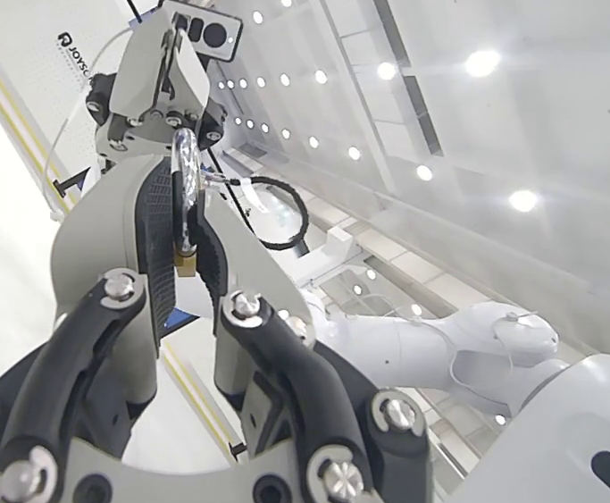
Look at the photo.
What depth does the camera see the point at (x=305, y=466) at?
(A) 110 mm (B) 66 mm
B
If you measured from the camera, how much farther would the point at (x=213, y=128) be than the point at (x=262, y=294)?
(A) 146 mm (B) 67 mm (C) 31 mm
A
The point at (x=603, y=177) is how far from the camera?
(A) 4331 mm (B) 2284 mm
A
